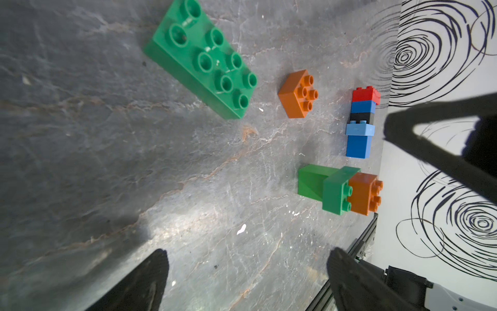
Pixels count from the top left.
The width across the top orange brick near <297, 94> works out to 39 mm.
Going straight from the big oblong green brick near <189, 47> to the top orange brick near <297, 94> covers 108 mm.
The camera's distance to the big oblong green brick near <189, 47> comes out to 90 mm.
